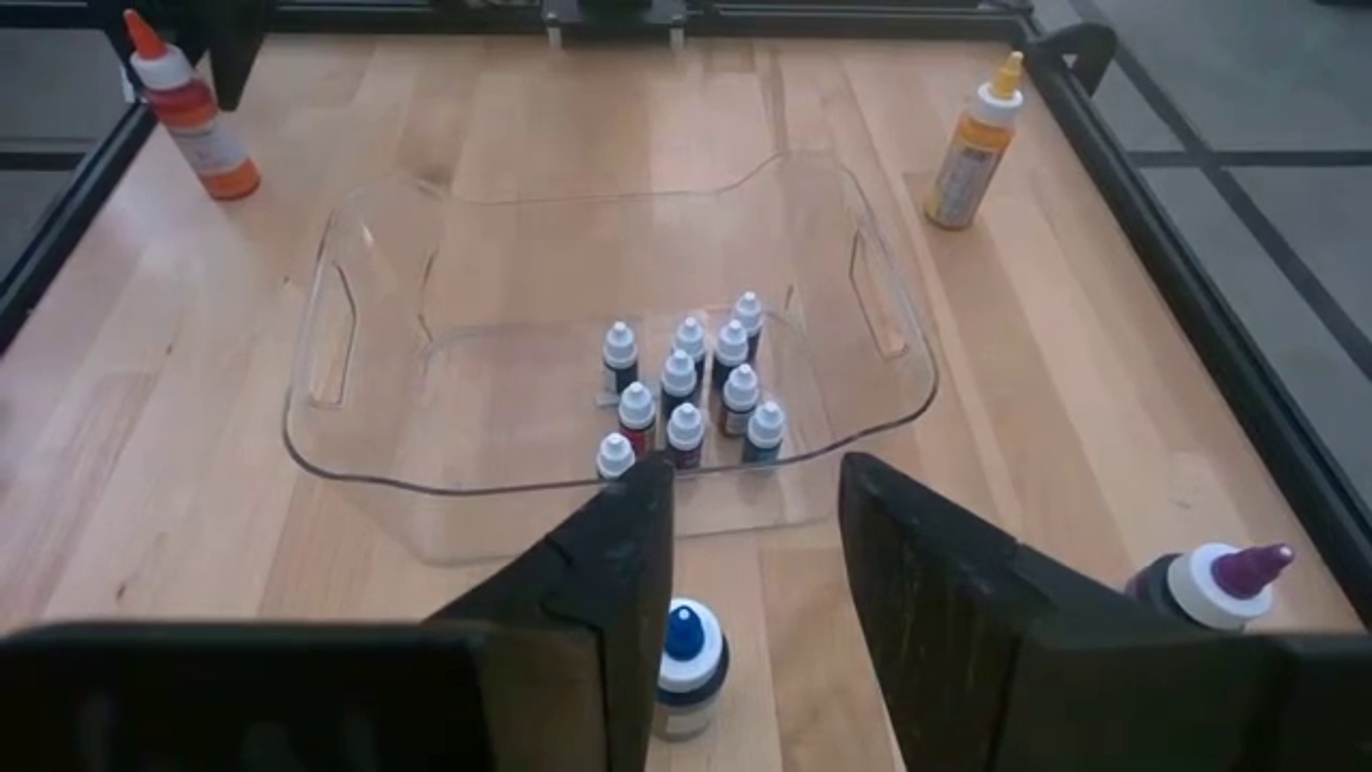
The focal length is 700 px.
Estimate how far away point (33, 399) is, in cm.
37.9
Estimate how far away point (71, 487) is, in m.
0.35
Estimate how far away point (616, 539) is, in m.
0.08
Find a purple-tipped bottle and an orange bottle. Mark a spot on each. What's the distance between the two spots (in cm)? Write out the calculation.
Purple-tipped bottle: at (1208, 586), depth ≈ 25.3 cm
Orange bottle: at (179, 95), depth ≈ 42.3 cm
Difference across the image ≈ 56.2 cm
Depth difference = 42.3 − 25.3 = 17.0 cm
Straight-line distance = √(difference across the image² + depth difference²) = √(56.2² + 17.0²) = 58.7 cm
